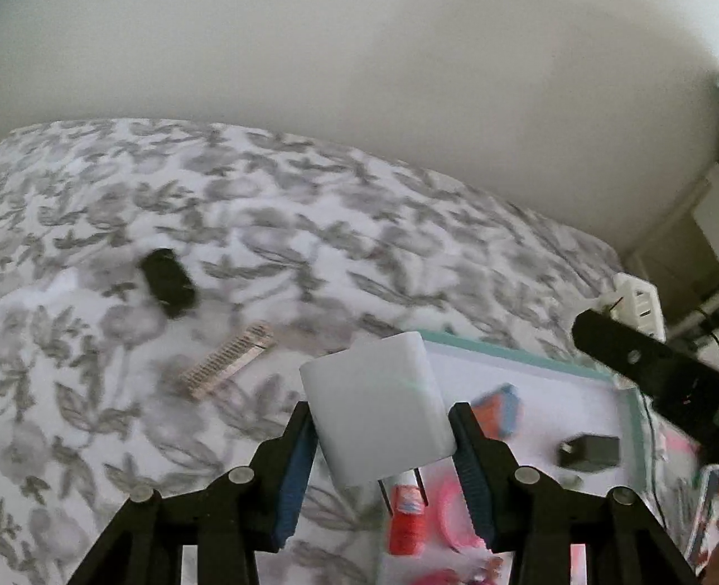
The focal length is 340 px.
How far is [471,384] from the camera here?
28.2cm

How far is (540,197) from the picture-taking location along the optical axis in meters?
0.509

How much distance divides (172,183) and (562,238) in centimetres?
54.9

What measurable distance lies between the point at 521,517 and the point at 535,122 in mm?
521

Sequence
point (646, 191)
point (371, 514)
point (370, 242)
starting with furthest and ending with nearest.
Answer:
point (646, 191) → point (370, 242) → point (371, 514)

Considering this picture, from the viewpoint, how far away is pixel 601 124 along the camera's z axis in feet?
1.260

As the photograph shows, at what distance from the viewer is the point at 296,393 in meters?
0.250

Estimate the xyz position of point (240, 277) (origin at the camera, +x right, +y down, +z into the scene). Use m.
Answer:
(-0.107, -0.015, 0.297)

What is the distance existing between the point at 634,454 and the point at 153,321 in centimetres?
50.4

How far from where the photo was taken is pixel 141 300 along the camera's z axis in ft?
0.857

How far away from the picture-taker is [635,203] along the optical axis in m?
0.466

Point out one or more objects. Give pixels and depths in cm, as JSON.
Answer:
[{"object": "black charger", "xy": [591, 450], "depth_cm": 22.7}, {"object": "grey floral bedspread", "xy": [102, 386], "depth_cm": 21.0}, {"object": "tan comb", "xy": [228, 362], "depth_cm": 23.6}, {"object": "white plug adapter", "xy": [376, 408], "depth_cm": 9.7}]

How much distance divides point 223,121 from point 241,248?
292 millimetres

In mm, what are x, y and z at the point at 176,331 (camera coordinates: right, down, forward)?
(-152, 29, 255)

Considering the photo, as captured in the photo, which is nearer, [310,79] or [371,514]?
[371,514]

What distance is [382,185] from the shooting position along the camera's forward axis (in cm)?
41.6

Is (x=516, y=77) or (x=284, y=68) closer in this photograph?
(x=516, y=77)

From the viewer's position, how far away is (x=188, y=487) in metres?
0.189
